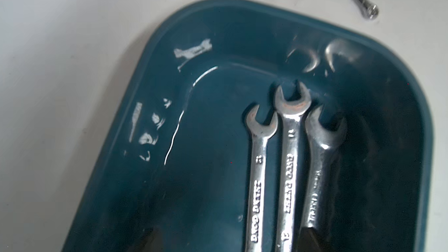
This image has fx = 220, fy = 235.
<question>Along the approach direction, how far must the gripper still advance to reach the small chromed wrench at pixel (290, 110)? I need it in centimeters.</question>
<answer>around 9.7 cm</answer>
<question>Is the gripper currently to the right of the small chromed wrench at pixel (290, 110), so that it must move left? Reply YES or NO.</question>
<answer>NO</answer>
